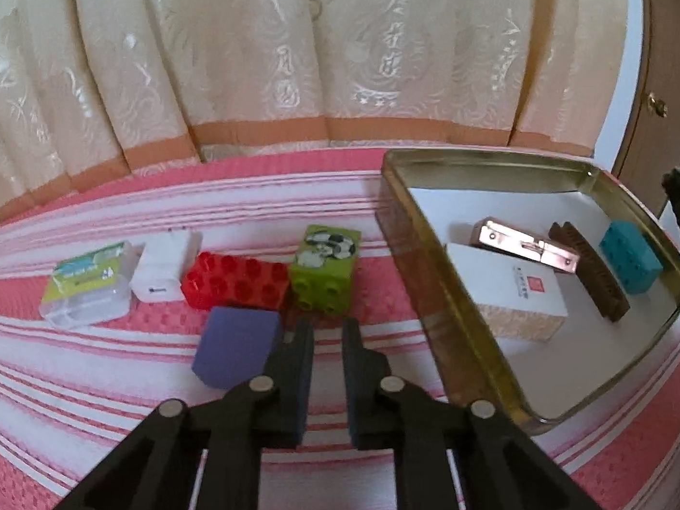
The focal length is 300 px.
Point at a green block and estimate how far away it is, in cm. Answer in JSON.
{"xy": [326, 268], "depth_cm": 14.6}
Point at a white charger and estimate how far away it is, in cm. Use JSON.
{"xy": [166, 268], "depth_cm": 16.4}
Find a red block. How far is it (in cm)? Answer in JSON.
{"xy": [234, 281], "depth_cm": 16.0}
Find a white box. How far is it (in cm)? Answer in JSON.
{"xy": [514, 295], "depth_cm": 13.0}
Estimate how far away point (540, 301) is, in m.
0.13
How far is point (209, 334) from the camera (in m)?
0.13
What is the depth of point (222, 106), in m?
0.28
